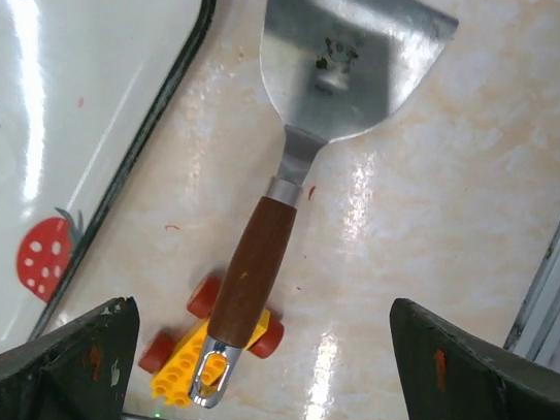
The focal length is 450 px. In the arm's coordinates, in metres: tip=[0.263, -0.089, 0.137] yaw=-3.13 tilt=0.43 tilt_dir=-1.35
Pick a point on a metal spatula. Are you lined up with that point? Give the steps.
Metal spatula: at (351, 46)
Going straight down, the gripper lands at: (280, 214)
Gap right in the picture ≈ 0.032 m
Gap up in the picture ≈ 0.077 m
Picture right, in the arm's axes = (cos(yaw), sin(yaw)) = (cos(-3.13), sin(-3.13)) = (-1.000, -0.012)
Picture up, in the arm's axes = (-sin(yaw), cos(yaw)) = (0.012, -1.000)
Move = gap right · picture right + gap up · picture up = 0.032 · (-1.000, -0.012) + 0.077 · (0.012, -1.000) = (-0.031, -0.077) m
New position = tip + move = (0.263, -0.089) + (-0.031, -0.077) = (0.232, -0.166) m
Length of the move = √((-0.031)² + (-0.077)²) = 0.083 m
Lined up (within 0.02 m)? 0.083 ≥ 0.02, so no
